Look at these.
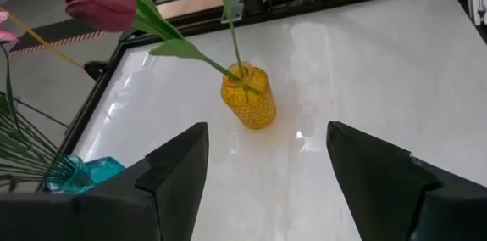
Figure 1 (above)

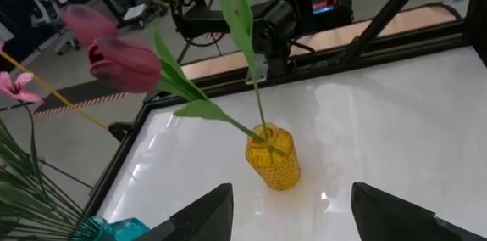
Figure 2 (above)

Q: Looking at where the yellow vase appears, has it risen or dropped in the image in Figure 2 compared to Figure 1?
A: dropped
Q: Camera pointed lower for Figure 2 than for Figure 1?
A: no
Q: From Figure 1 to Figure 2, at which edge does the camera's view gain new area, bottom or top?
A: top
